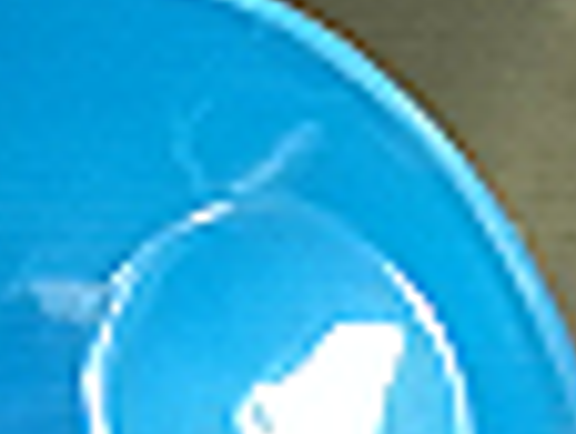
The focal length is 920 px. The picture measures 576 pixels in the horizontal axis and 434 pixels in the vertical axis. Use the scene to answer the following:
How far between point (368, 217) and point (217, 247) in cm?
3.9

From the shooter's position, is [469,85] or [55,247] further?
[469,85]

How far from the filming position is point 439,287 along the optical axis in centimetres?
16.1

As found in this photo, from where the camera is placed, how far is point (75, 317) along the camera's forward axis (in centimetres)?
19.9

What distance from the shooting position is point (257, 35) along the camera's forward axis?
138mm

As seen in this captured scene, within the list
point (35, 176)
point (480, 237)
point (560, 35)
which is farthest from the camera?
point (560, 35)

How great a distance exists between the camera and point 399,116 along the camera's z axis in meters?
0.12

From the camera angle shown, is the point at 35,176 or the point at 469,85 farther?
the point at 469,85

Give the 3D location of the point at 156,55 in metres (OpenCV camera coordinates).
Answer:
(-0.021, -0.027, 0.154)

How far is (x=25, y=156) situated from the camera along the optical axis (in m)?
0.18

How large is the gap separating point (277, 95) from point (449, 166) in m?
0.04

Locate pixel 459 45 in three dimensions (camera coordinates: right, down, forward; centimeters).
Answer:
(8.4, -8.4, 43.5)

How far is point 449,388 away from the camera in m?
0.17

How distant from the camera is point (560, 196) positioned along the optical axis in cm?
40.7

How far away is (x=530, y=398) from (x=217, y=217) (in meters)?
0.08

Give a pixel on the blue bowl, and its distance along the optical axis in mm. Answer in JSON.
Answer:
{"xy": [126, 297], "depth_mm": 199}

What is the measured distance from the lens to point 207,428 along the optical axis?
0.19 metres
